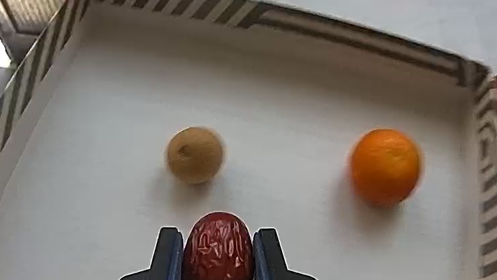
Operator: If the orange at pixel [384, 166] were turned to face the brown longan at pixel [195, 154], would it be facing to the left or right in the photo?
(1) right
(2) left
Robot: 2
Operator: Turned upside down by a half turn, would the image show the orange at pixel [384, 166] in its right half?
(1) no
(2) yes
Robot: 1
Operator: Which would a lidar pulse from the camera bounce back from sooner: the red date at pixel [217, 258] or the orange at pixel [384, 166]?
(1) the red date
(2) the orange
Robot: 1
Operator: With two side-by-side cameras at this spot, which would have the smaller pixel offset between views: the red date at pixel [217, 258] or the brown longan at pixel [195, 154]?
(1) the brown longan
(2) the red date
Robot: 1
